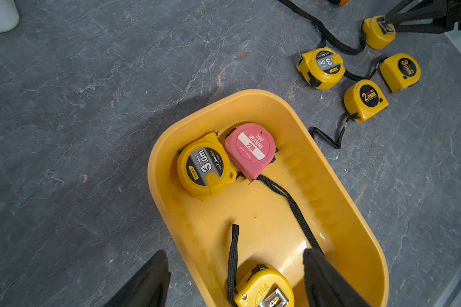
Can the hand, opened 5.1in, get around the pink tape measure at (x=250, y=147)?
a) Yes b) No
a) Yes

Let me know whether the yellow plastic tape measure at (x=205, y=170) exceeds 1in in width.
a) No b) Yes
b) Yes

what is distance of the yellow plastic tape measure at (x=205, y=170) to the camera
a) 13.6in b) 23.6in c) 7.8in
c) 7.8in

